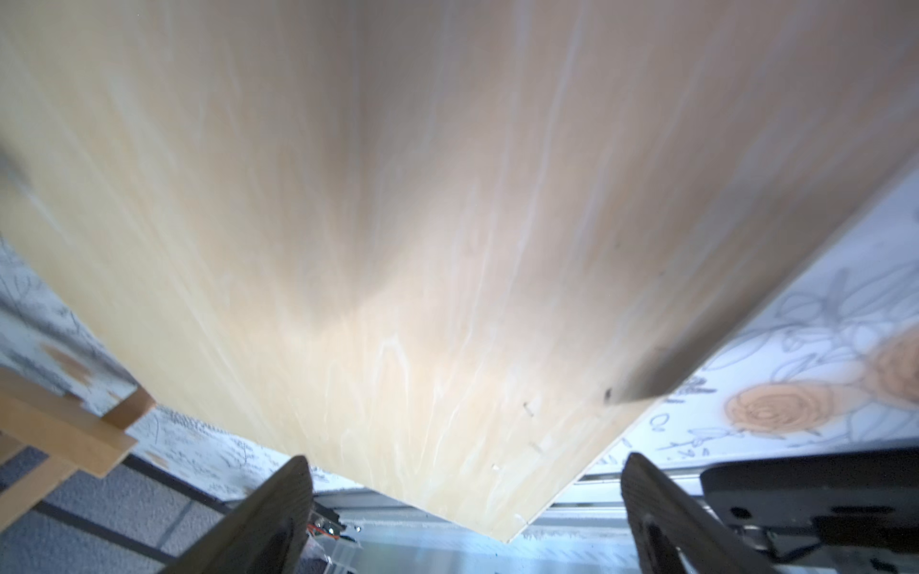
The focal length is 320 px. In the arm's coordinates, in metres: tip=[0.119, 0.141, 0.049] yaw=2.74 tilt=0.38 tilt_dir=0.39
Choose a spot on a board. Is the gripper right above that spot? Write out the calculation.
Board: pixel (407, 232)
Spot straight below the gripper: (490, 373)
Offset right in the image ≈ -0.027 m
Offset up in the image ≈ 0.051 m
Image right, in the arm's axes = (cos(yaw), sin(yaw)) = (cos(2.74), sin(2.74)) = (-0.920, 0.391)
Image up, in the arm's axes = (-sin(yaw), cos(yaw)) = (-0.391, -0.920)
Move = offset right × image right + offset up × image up = -0.027 × (-0.920, 0.391) + 0.051 × (-0.391, -0.920) = (0.005, -0.057) m
New position = tip + move = (0.119, 0.141) + (0.005, -0.057) = (0.124, 0.084) m
Length of the move = √(0.005² + (-0.057)²) = 0.057 m
Lined up (within 0.02 m)? 0.057 ≥ 0.02, so no
